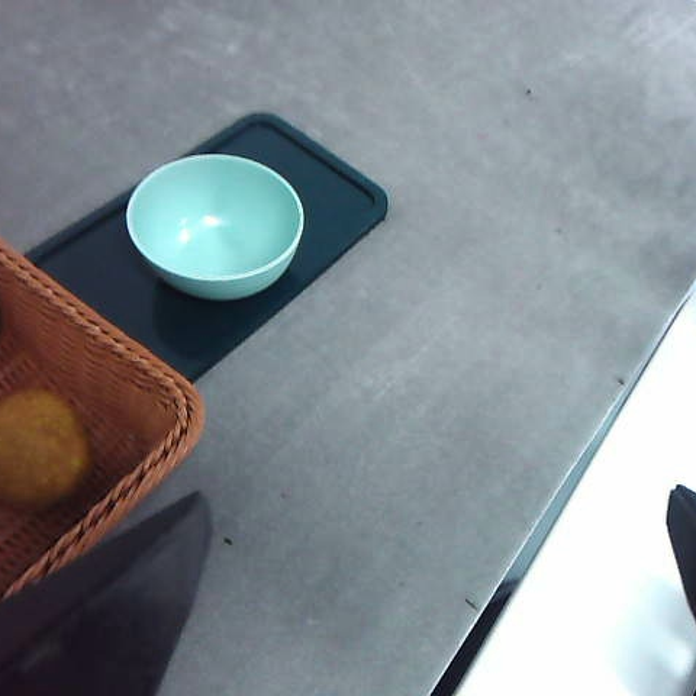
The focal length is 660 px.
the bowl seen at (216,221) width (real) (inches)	5
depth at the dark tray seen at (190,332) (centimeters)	49
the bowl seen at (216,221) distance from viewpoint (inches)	21
